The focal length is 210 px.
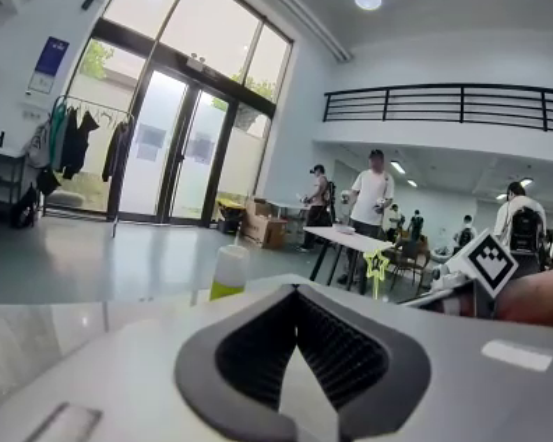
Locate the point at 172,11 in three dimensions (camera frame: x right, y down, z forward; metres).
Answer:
(-1.665, -3.022, 2.052)

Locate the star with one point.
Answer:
(377, 266)

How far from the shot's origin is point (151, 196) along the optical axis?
9.729 ft

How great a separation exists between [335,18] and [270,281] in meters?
6.021

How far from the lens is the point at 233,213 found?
3.636 meters

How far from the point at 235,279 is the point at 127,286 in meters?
1.769

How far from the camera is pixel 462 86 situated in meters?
2.370

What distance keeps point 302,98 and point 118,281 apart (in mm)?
4350

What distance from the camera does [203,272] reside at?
2.220 metres

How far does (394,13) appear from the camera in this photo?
291.0cm

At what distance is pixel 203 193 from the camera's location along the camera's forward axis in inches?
138.71

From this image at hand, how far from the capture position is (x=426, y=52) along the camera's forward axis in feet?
8.950

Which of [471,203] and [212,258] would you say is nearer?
[212,258]

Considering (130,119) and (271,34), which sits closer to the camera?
(130,119)

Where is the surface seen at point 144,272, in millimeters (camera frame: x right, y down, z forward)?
(-1242, 515, 1865)

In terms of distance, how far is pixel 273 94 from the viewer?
3.825 metres

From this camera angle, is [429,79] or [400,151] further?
[400,151]

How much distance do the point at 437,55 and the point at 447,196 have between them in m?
4.412
